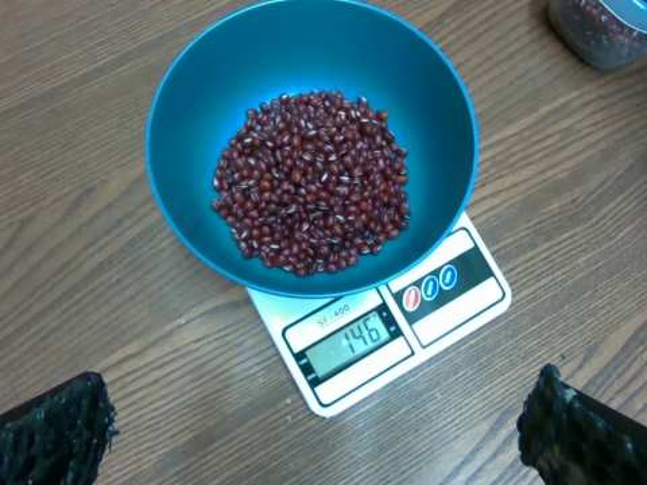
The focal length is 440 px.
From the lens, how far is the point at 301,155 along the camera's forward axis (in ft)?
0.85

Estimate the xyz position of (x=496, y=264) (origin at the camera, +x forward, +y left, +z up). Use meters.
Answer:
(0.310, -0.123, -0.016)

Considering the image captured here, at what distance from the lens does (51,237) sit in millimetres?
309

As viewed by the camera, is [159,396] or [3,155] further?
[3,155]

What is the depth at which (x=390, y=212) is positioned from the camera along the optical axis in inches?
10.70

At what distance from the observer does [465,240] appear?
0.964ft

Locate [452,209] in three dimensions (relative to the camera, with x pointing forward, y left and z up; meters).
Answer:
(0.223, -0.066, 0.017)

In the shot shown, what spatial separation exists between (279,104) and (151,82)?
12.7 centimetres

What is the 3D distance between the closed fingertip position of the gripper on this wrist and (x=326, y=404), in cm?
18.7

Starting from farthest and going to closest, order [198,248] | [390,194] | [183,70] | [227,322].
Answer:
[227,322] > [390,194] > [183,70] > [198,248]

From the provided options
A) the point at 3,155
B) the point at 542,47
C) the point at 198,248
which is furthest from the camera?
the point at 542,47

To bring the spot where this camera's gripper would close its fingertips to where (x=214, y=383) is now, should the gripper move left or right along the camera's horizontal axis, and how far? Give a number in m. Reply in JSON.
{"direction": "left", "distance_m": 0.070}

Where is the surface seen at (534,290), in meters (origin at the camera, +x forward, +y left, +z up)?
(0.306, -0.148, -0.034)

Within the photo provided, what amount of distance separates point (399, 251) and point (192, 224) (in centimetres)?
11.7

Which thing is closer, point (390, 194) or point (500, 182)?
point (390, 194)

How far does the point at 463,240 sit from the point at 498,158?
0.275 feet

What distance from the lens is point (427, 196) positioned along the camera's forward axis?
263 mm

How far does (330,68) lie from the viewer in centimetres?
28.0

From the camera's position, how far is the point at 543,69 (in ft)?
1.16

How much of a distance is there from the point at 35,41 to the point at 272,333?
308 millimetres

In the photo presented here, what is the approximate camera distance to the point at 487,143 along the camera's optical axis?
0.34m

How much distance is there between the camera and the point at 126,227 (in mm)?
312

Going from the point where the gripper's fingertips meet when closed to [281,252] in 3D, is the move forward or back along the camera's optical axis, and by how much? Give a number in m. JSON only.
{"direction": "forward", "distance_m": 0.163}

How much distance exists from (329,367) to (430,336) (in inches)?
2.68

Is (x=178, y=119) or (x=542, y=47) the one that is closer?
(x=178, y=119)

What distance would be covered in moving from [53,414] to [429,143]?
23.8cm

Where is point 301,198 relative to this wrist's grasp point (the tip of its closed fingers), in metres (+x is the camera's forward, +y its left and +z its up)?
(0.166, 0.012, 0.060)
